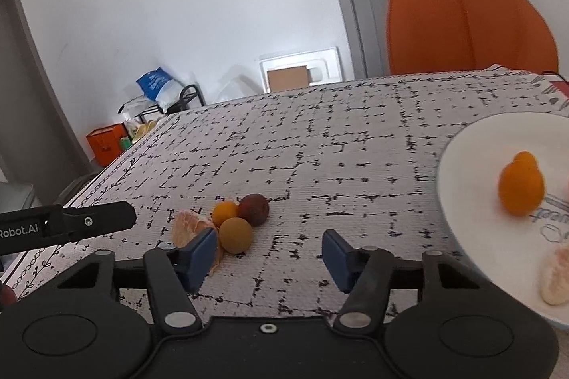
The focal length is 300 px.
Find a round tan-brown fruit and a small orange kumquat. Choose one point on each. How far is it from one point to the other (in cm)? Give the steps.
Round tan-brown fruit: at (236, 235), depth ≈ 20.7 cm
Small orange kumquat: at (224, 213), depth ≈ 23.0 cm
Difference across the image ≈ 1.7 cm
Depth difference = 23.0 − 20.7 = 2.3 cm
Straight-line distance = √(difference across the image² + depth difference²) = √(1.7² + 2.3²) = 2.9 cm
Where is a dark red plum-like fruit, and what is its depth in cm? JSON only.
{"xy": [254, 210], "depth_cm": 22.5}
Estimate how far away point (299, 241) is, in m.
0.208
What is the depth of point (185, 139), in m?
0.430
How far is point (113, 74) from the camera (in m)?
2.002
